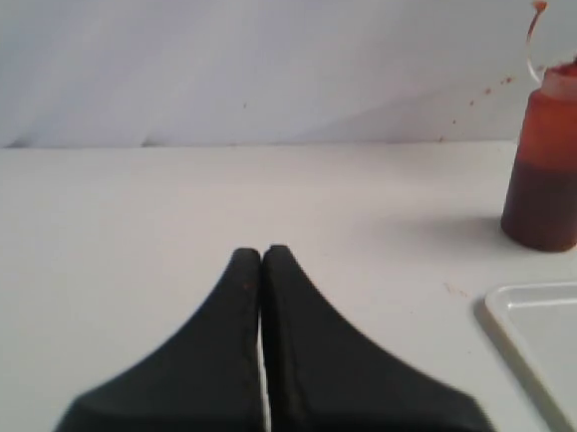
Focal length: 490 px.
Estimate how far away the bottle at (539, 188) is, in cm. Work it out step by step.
Real span ≈ 15.2 cm
Endpoints: (539, 88), (539, 250)
Span in the image = 250 − 88 = 162 px
Distance = focal length × real span / span in the image = 490 × 15.2 / 162 = 46.0 cm
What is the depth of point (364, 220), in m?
0.520
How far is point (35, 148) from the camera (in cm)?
71.0
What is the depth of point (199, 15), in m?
0.622
